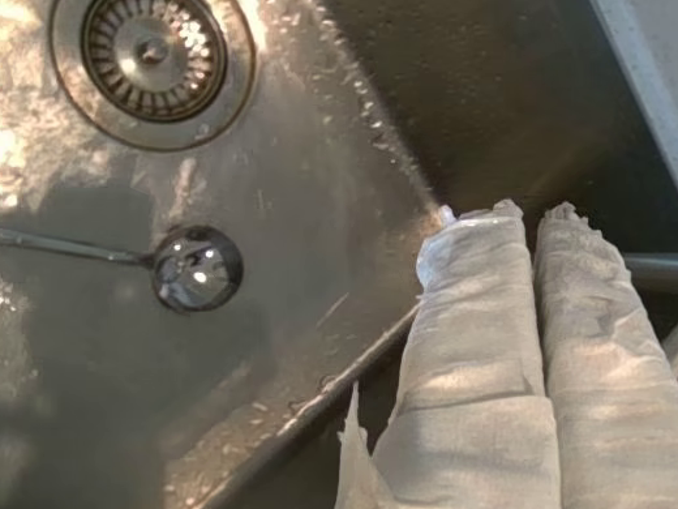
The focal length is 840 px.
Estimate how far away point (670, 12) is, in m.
0.44
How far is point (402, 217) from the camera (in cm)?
58.7
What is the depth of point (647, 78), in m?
0.44
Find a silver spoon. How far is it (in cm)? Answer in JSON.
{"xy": [194, 266], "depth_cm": 50.8}
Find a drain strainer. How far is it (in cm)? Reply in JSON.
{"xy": [154, 48], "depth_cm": 49.5}
